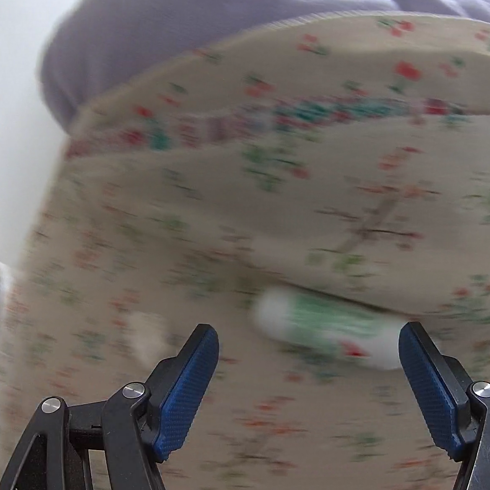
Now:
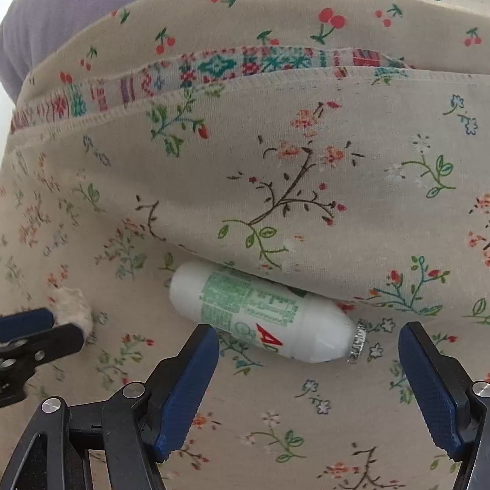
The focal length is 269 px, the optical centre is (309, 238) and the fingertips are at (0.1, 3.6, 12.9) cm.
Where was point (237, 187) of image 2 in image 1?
[330, 220]
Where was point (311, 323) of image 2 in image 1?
[387, 336]
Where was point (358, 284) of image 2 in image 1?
[431, 301]
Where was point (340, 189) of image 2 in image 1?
[417, 221]
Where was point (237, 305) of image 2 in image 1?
[323, 324]
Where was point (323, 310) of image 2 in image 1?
[397, 324]
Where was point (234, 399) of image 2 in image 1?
[316, 407]
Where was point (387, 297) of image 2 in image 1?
[452, 310]
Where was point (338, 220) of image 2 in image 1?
[415, 246]
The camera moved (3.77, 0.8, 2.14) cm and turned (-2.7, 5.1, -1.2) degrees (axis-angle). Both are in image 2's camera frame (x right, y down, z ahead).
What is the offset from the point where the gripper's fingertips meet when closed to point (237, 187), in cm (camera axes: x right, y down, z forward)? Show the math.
Match in image 1: (330, 220)
Lens distortion: small
Without the rotation = (330, 220) rotated by (2.7, -5.1, 1.2) degrees = (307, 207)
Parallax in x = 307 - 237 = 70 px
Pixels from centre = 307 - 309 = -2 px
Depth = (focal length * move right - pixels from centre * move ahead) / parallax = (269 * 3.77 - (-2) * 2.14) / 70 = (1014.13 - (-4.28)) / 70 = 1018.41 / 70 = 14.5 cm
Right of the camera: about -4.0 cm
Down from the camera: about -2.9 cm
From the fingertips = (right, down, depth) - fingertips = (-4.0, -2.9, 14.5) - (0.1, 3.6, 12.9) = (-4.1, -6.5, 1.6) cm
Between the fingers? no
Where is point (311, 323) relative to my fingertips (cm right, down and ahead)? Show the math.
Match in image 1: (387, 336)
Lens distortion: too large to triangulate
Depth: about 14.3 cm
Right of the camera: about 0.1 cm
Down from the camera: about 4.7 cm
From the fingertips = (right, down, depth) - fingertips = (0.1, 4.7, 14.3) - (0.1, 3.6, 12.9) = (0.0, 1.1, 1.4) cm
Between the fingers? maybe
